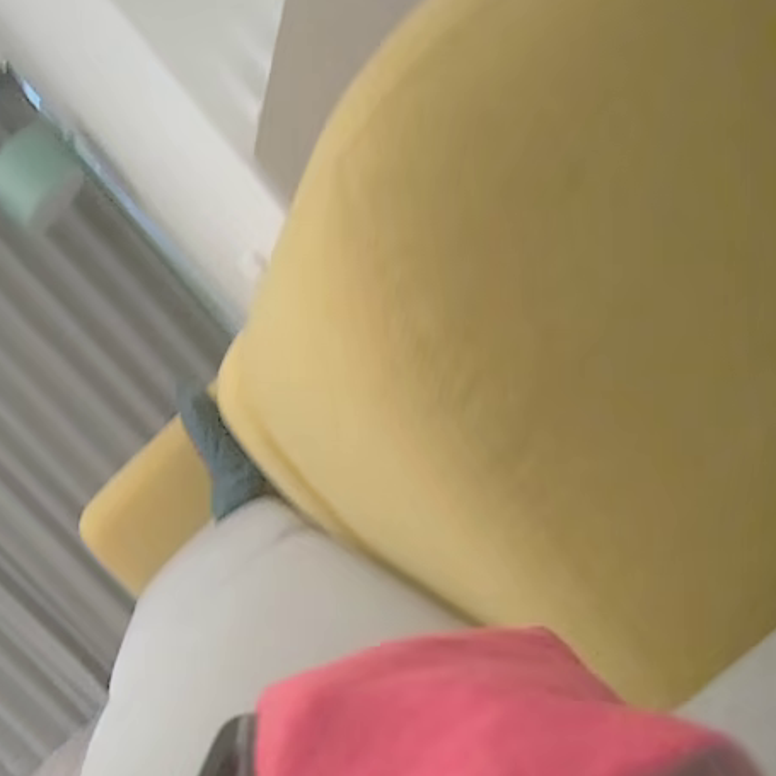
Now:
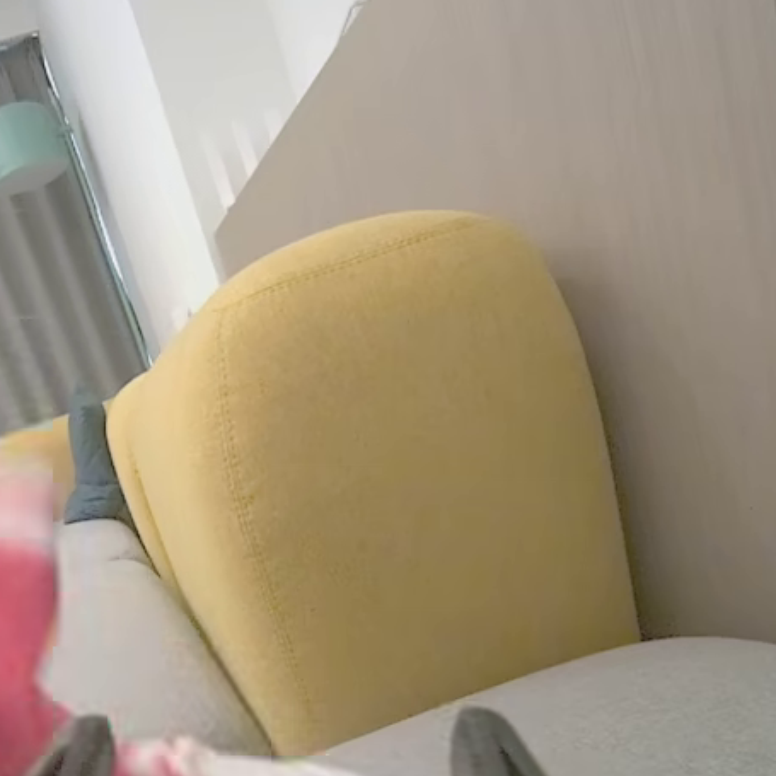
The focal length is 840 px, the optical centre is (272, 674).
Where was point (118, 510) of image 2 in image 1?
[262, 488]
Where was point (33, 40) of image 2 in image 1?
[5, 71]
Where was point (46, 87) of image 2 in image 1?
[34, 109]
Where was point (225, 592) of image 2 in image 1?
[466, 529]
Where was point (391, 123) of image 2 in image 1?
out of view
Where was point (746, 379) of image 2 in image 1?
out of view
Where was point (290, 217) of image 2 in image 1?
[336, 77]
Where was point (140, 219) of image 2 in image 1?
[172, 187]
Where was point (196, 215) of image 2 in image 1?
[227, 144]
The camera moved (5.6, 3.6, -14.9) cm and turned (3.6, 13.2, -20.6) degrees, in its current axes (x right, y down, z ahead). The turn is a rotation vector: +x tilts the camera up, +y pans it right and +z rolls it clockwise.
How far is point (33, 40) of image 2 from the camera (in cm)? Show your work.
Match in image 1: (5, 71)
Lens distortion: too large to triangulate
Estimated depth ≈ 328.1 cm
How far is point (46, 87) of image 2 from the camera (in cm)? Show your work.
Match in image 1: (34, 109)
Lens distortion: too large to triangulate
Estimated depth ≈ 334.0 cm
